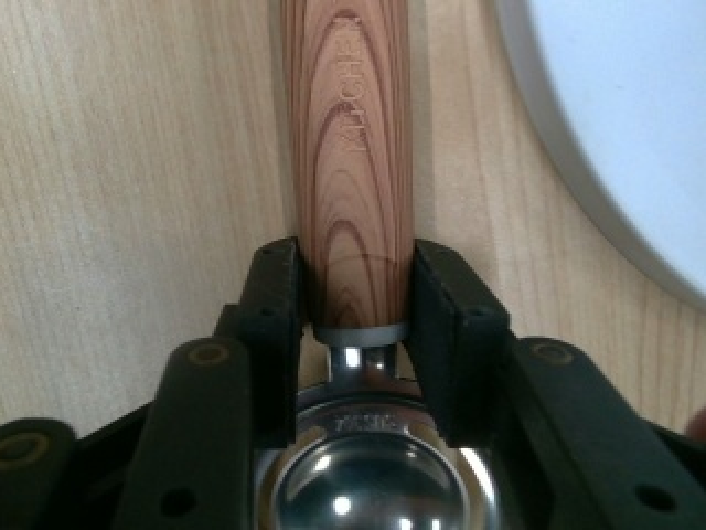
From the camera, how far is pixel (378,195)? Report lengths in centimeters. Looks like 8.2 centimeters.
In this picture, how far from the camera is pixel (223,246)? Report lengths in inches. About 4.1 inches.
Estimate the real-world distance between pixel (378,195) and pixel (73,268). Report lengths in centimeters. Roughly 7.1 centimeters.
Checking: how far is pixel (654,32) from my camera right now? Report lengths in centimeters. Approximately 9.2 centimeters.
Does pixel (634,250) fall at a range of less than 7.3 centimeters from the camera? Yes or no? No.
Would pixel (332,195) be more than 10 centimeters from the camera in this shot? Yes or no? No.
